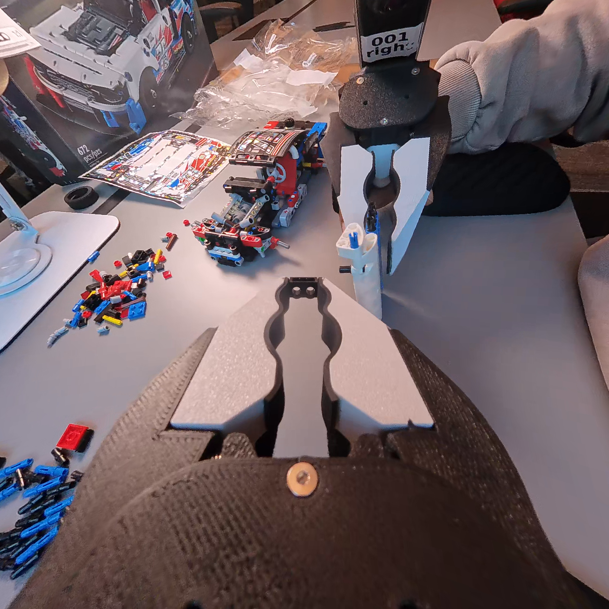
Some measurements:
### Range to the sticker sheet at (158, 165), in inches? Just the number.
16.0

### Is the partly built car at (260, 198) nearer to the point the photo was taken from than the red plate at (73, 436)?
no

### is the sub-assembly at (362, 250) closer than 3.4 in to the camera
no

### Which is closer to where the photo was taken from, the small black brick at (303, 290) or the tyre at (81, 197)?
small black brick

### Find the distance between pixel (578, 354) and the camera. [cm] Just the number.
19.2

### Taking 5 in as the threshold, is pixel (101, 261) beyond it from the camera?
yes

